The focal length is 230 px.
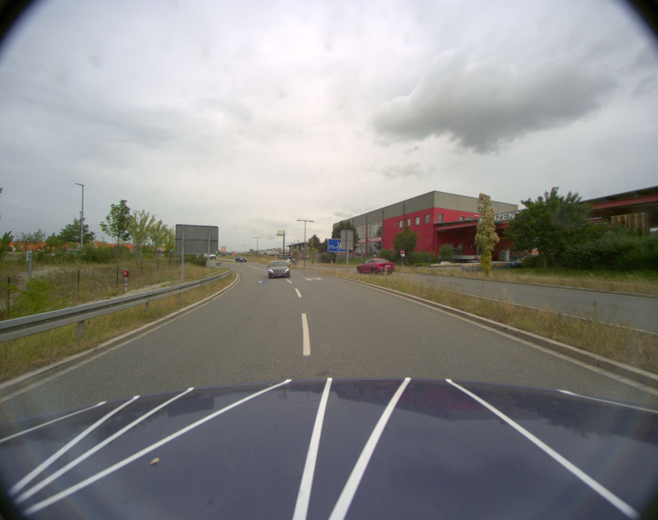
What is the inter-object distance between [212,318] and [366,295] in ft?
19.2

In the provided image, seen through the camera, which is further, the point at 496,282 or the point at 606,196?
the point at 606,196

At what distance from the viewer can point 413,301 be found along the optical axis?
791 cm

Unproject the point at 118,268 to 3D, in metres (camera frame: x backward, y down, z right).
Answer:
(-17.79, 0.45, -16.32)

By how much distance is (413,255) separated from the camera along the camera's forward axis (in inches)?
1381

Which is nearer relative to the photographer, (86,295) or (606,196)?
(86,295)

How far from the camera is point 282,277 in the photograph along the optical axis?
68.0ft

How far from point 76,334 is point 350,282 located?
1202cm

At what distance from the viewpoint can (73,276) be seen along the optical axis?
1285cm

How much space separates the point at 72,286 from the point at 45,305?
21.1ft

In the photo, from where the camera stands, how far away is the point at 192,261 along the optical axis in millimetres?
34454

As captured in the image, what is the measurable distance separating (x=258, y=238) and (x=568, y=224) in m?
64.1

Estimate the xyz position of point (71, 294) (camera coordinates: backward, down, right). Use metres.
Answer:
(-11.36, 1.55, -12.72)

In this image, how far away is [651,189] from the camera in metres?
17.7

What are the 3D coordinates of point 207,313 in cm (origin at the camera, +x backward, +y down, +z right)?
(-800, 175, -426)

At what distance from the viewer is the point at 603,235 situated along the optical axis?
16.7 meters

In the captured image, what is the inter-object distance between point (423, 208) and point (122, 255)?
42.7 metres

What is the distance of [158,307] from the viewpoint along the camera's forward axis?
763 cm

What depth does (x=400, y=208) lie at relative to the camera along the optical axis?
44393 mm

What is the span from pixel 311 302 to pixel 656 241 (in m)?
19.7

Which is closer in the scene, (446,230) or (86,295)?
(86,295)

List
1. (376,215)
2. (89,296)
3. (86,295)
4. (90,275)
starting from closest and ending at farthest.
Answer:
(86,295), (89,296), (90,275), (376,215)

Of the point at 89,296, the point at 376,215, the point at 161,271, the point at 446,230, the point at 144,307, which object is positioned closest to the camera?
the point at 144,307
